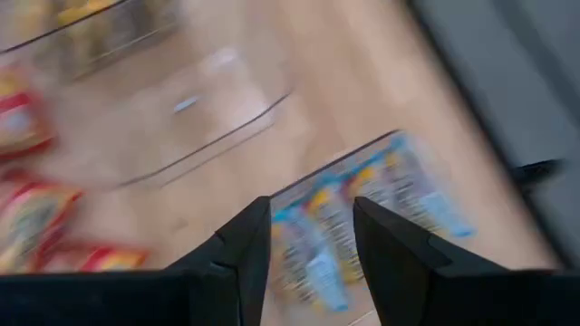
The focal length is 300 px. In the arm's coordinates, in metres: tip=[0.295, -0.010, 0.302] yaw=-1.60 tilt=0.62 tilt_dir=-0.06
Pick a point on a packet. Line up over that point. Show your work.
Packet: pixel (296, 239)
Where the gripper would land: (291, 234)
Offset right in the image ≈ 0.008 m
Offset up in the image ≈ -0.007 m
Image right, in the arm's axes = (cos(yaw), sin(yaw)) = (cos(-1.60), sin(-1.60)) = (-0.029, -1.000)
Image up, in the arm's axes = (-sin(yaw), cos(yaw)) = (1.000, -0.029)
Move = offset right × image right + offset up × image up = 0.008 × (-0.029, -1.000) + (-0.007) × (1.000, -0.029) = (-0.007, -0.008) m
Target = tip + move = (0.295, -0.010) + (-0.007, -0.008) = (0.288, -0.018) m
Length of the move = √((-0.007)² + (-0.008)²) = 0.011 m
Lined up before moving (within 0.02 m)? 0.011 < 0.02, so yes
